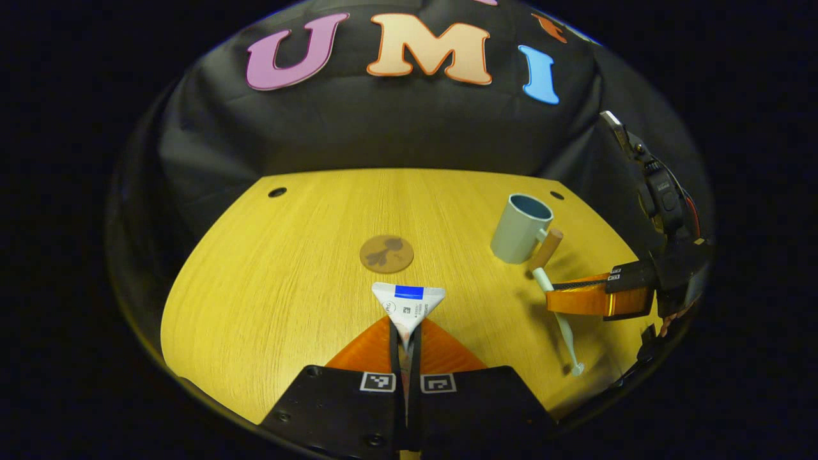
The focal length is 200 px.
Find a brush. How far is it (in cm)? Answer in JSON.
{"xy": [562, 319], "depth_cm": 15.4}
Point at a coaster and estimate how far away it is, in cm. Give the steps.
Pixel: (386, 253)
Edges: (359, 254), (413, 254)
Size in pixels = 413 − 359 = 54 px
Physical size ≈ 8.1 cm
Distance = focal length × physical size ÷ size in pixels = 200 × 8.1 ÷ 54 = 30.0 cm
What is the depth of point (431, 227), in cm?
37.2
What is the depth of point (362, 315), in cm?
21.5
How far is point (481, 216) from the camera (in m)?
0.41
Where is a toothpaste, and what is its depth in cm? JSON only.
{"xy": [409, 305], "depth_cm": 12.8}
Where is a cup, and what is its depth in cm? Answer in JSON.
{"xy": [519, 229], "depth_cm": 25.8}
